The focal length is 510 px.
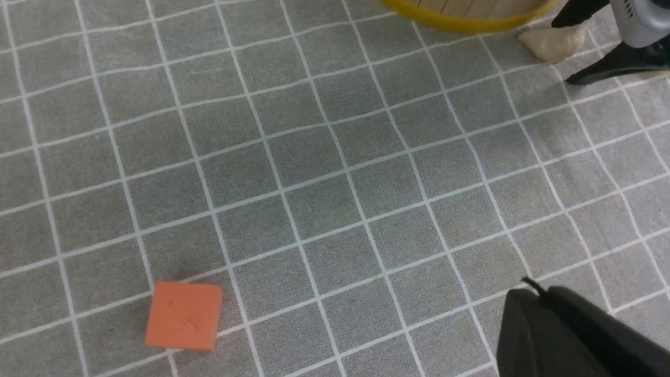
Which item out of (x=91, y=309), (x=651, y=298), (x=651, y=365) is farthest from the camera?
(x=651, y=298)

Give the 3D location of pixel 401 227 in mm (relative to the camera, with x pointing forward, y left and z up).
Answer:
(350, -46, -27)

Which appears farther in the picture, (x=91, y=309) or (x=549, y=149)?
(x=549, y=149)

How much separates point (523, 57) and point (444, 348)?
242mm

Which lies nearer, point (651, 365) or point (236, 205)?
point (651, 365)

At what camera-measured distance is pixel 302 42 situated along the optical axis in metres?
0.390

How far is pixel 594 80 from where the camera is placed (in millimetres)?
379

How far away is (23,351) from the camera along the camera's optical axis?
0.295 m

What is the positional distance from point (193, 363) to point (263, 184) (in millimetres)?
122

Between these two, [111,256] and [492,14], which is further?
[492,14]

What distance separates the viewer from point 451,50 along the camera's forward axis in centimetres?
40.5

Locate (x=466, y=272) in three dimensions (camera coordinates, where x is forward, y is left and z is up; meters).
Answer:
(0.348, -0.091, -0.058)

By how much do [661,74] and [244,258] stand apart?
37.9 cm

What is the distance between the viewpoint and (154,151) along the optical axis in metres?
0.345

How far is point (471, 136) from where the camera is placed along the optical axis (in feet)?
1.264

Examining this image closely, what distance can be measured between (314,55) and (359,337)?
20.9cm

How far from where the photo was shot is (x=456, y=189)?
367 millimetres

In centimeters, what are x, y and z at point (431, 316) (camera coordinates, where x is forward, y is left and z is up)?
(33.4, -6.4, -8.5)

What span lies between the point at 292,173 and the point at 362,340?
0.121 m

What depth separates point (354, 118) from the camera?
1.226ft

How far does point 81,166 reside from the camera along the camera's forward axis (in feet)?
1.100

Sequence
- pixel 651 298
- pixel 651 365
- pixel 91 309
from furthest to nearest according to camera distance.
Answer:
pixel 651 298
pixel 91 309
pixel 651 365

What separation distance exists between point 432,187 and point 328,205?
0.077 metres
